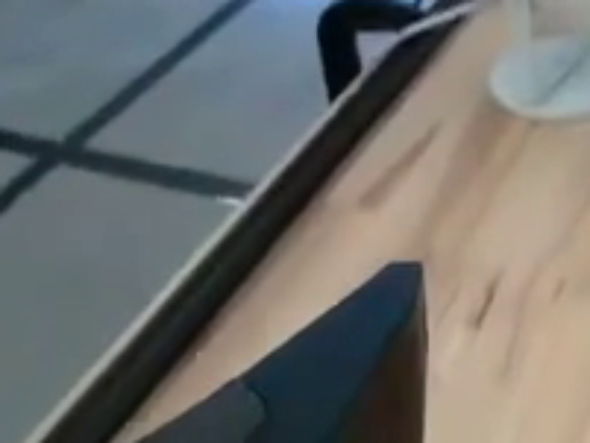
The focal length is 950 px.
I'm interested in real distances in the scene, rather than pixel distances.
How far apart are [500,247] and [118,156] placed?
6.119 ft

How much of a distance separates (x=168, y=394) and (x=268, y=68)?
81.65 inches

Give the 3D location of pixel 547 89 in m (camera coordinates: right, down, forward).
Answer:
(0.182, -0.095, 0.665)

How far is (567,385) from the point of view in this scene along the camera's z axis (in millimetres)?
471

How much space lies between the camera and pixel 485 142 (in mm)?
645

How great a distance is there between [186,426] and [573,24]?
583mm

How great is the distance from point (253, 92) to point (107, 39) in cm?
63.2

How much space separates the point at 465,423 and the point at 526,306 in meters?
0.083

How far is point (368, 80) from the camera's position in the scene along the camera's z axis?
0.710 meters

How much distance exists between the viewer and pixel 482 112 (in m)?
0.675

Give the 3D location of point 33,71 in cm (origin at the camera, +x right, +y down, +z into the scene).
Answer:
(-70.1, -42.0, 278.6)

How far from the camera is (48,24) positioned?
3.025 metres

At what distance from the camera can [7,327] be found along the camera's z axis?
6.390 feet

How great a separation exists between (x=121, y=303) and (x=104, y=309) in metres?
0.033

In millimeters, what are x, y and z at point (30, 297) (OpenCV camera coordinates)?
(-497, 142, 2005)

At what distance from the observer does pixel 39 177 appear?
2345 millimetres

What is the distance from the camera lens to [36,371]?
1.833 metres

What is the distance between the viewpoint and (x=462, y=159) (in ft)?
2.086
